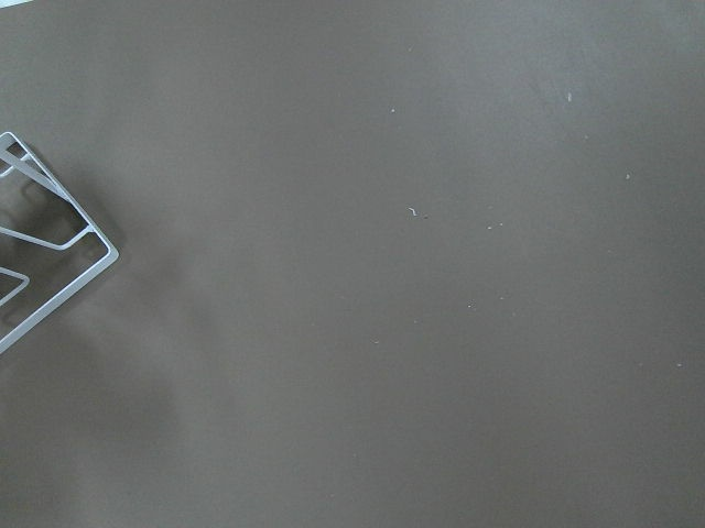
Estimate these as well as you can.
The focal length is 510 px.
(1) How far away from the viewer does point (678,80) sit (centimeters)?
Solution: Approximately 43.1 centimeters.
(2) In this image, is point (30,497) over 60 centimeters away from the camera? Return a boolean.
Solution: False
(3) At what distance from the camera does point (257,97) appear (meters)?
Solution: Approximately 0.420 meters.
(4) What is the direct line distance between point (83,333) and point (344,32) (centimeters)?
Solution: Approximately 31.9 centimeters.
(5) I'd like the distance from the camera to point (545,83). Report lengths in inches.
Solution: Approximately 16.9 inches.
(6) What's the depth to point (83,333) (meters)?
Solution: Approximately 0.378 meters.
